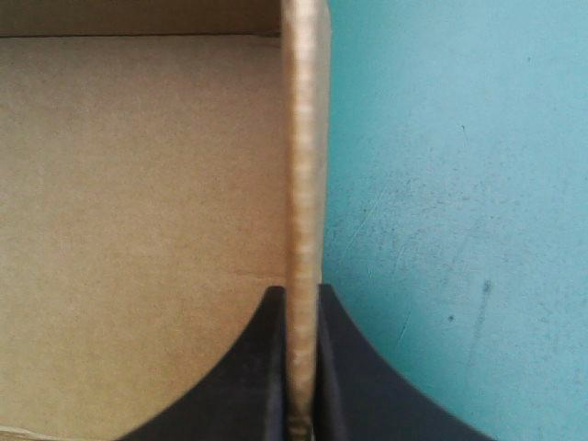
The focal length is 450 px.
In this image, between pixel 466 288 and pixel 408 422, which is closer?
pixel 408 422

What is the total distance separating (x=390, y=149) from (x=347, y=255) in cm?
10.9

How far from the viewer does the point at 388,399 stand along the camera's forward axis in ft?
0.229

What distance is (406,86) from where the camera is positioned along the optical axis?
445 millimetres

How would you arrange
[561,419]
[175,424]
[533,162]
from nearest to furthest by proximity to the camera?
[175,424]
[561,419]
[533,162]

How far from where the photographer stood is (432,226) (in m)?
0.394

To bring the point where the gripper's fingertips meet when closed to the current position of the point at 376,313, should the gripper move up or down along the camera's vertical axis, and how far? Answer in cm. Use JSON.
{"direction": "down", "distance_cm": 6.4}

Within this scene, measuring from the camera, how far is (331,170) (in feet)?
1.437

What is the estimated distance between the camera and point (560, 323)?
1.124 feet

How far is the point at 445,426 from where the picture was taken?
0.062 metres

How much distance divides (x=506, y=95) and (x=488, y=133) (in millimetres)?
41

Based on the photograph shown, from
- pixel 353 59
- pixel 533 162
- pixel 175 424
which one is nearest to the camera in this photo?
pixel 175 424

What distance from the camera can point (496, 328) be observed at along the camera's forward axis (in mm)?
354

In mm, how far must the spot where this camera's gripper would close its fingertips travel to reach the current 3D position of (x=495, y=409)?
287

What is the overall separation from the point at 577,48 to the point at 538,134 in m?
0.091

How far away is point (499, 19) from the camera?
43.9 cm

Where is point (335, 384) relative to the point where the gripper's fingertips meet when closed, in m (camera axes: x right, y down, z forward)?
(0.006, -0.002, -0.047)

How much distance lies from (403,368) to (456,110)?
23.4 centimetres

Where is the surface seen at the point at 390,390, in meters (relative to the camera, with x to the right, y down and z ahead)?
(0.016, 0.031, 0.073)

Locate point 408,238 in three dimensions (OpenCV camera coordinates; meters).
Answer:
(0.100, 0.034, 0.396)

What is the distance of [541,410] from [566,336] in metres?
0.056

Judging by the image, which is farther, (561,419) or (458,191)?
(458,191)

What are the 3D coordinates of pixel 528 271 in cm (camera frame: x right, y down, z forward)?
(18.5, 5.7, 36.0)

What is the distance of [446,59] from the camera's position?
1.451 feet

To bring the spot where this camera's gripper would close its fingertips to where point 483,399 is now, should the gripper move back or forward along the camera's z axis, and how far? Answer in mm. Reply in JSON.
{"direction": "forward", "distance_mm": 218}

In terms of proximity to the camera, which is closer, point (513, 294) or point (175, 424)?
point (175, 424)
